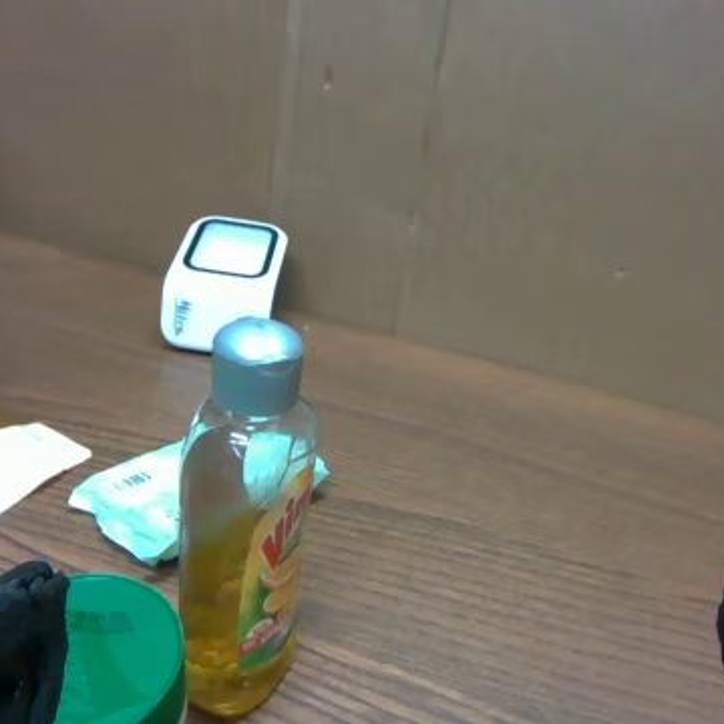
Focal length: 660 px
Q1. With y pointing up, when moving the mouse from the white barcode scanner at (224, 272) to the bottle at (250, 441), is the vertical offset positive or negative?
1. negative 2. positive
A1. 1

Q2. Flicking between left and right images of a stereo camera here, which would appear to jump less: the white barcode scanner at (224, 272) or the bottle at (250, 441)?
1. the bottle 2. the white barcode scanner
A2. 2

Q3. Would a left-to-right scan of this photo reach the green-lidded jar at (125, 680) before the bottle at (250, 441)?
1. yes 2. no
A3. 1

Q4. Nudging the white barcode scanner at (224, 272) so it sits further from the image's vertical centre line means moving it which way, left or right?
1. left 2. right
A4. 1

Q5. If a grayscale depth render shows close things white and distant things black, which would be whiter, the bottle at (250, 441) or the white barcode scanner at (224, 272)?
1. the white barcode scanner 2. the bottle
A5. 2

